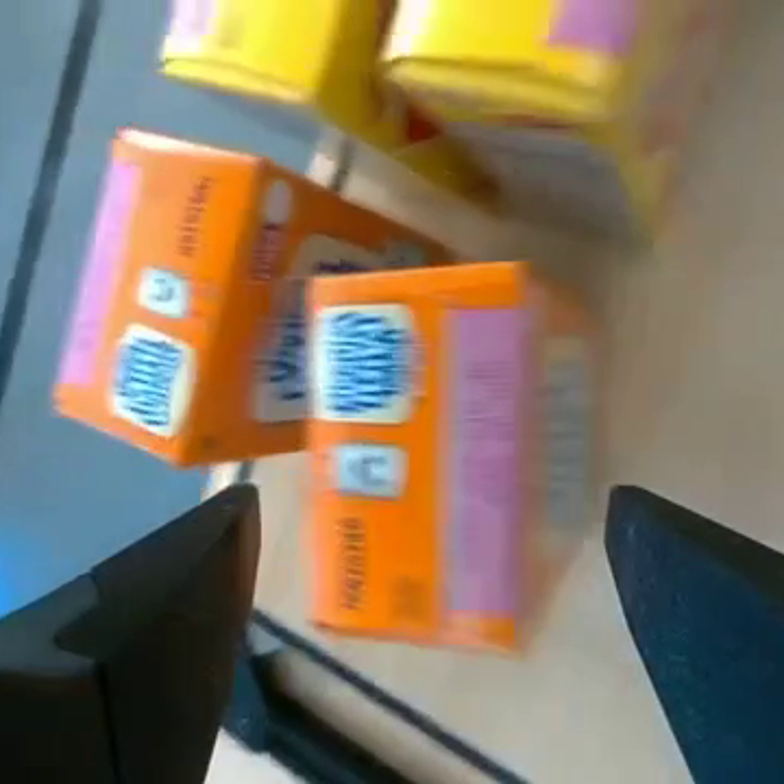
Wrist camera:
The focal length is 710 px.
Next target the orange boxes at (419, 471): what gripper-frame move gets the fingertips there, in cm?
Left: 0.4 cm, up: 0.4 cm, forward: 1.0 cm

